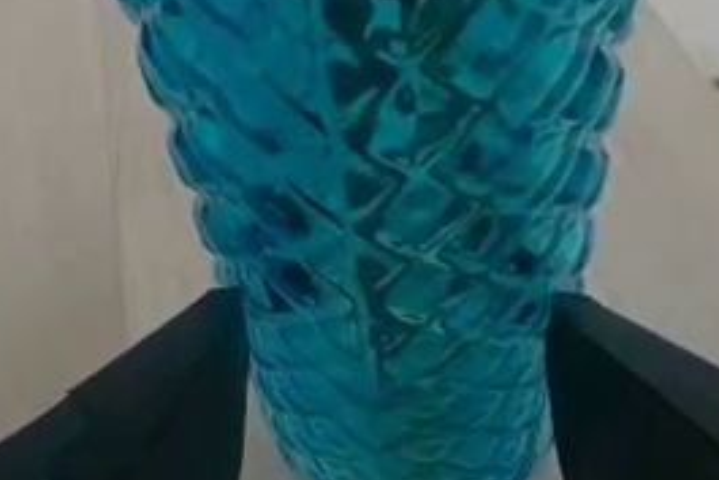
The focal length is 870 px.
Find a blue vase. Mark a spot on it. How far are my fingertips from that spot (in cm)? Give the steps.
Where the fingertips would meet: pixel (402, 318), depth ≈ 10.9 cm
Blue vase: pixel (378, 85), depth ≈ 7.8 cm
Ahead = object depth - fingertip depth = 7.8 - 10.9 = -3.1 cm
Right of the fingertips ≈ -0.5 cm
Down from the fingertips ≈ -2.6 cm
Straight-line distance = √(ahead² + right² + down²) = √((-3.1)² + (-0.5)² + (-2.6)²) = 4.1 cm
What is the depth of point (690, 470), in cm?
7.1
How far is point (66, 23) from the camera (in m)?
0.24
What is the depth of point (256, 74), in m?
0.08
